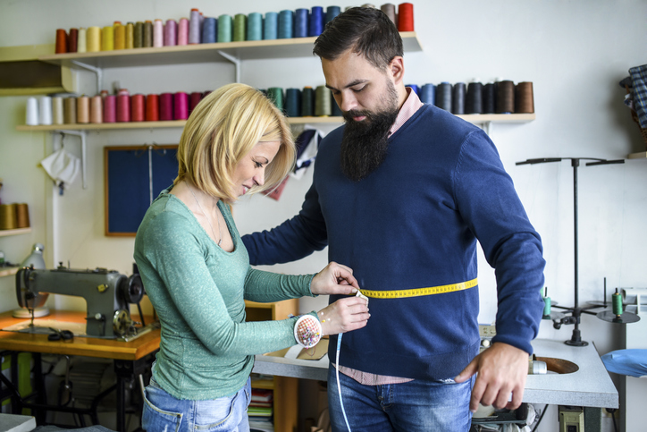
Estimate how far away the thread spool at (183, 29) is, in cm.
302.3
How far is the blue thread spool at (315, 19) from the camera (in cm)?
280.9
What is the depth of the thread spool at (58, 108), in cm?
326.8
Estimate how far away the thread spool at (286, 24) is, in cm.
286.5
